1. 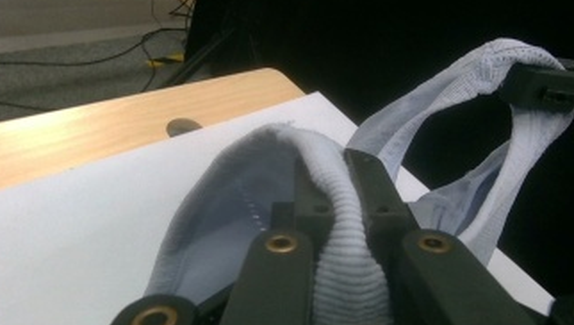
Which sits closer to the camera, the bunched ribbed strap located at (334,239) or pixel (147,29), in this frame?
The bunched ribbed strap located at (334,239), it seems.

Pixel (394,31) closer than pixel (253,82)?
No.

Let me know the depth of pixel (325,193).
Its depth is about 3.6 inches.

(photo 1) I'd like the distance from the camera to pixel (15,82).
Approximately 51.7 inches.

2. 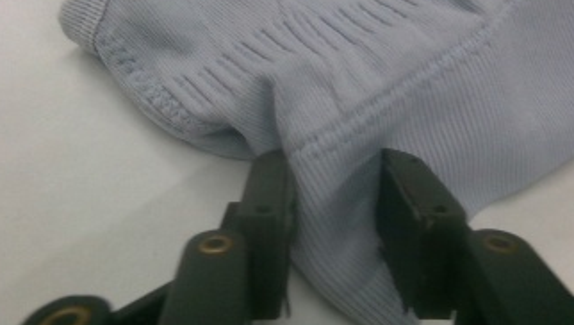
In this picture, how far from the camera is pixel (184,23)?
About 4.2 inches from the camera.

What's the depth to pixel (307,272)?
I'd say 3.5 inches.

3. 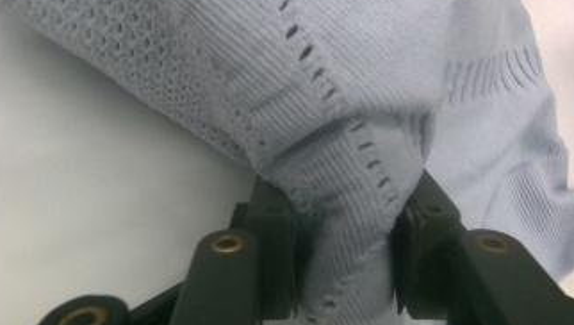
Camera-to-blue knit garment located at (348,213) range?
Looks like 3.1 inches.

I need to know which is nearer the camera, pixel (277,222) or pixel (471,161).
Pixel (277,222), I think.

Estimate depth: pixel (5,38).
I'd estimate 4.2 inches.

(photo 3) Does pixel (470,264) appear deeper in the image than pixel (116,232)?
No.

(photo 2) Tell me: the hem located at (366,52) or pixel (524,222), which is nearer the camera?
Should be the hem located at (366,52).

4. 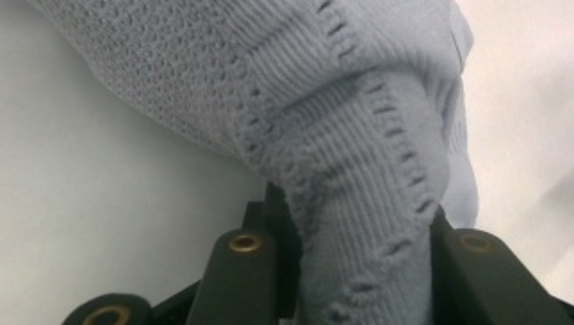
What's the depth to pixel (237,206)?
6.2 inches from the camera.

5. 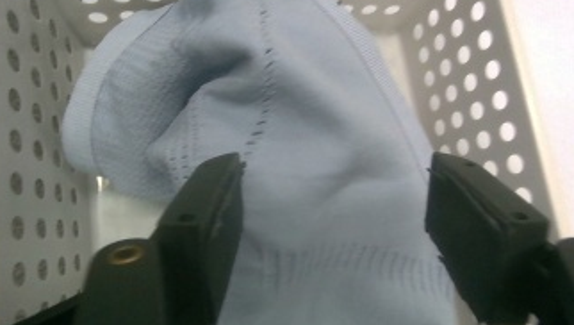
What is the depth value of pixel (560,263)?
2.5 inches or so.

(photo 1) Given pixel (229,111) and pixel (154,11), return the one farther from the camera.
The more distant is pixel (154,11).

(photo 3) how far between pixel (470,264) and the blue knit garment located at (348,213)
Straight line: 0.9 inches.

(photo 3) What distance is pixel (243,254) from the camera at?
That's 2.7 inches.

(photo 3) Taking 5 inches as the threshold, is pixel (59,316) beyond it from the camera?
No.

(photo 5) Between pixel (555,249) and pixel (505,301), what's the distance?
I'd say 0.5 inches.

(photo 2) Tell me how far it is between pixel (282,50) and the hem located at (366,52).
Around 0.8 inches, point to point.

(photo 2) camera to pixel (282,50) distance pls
Close to 3.9 inches.

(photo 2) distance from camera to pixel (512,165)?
Estimated at 4.3 inches.

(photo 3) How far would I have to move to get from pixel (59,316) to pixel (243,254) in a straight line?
Approximately 1.1 inches.

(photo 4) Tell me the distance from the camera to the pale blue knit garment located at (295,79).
Roughly 2.8 inches from the viewpoint.

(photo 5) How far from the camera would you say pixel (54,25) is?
The depth is 6.9 inches.

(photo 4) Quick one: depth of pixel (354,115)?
2.9 inches or so.

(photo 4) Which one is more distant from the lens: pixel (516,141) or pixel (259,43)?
Pixel (516,141).

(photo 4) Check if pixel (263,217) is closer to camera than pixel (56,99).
Yes.

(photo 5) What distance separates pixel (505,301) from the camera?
It's roughly 2.9 inches from the lens.

